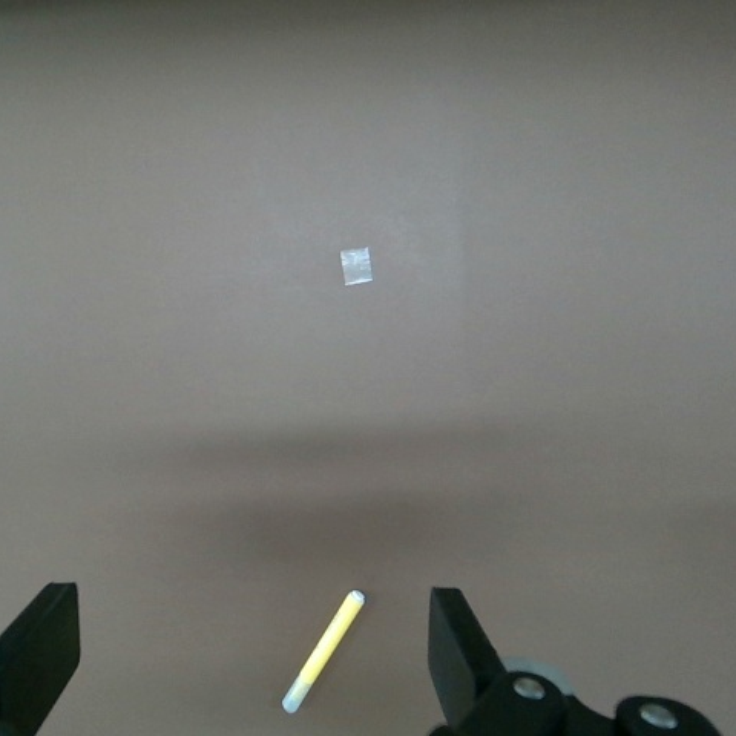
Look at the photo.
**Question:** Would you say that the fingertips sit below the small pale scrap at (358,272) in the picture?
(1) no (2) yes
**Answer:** 2

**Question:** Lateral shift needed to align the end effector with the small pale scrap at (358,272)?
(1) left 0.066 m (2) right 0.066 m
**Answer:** 2

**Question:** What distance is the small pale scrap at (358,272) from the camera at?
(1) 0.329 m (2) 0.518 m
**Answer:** 2

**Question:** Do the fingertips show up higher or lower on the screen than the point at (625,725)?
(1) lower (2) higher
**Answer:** 2

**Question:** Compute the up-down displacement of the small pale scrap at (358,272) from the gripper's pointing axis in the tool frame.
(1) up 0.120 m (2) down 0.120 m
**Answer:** 1

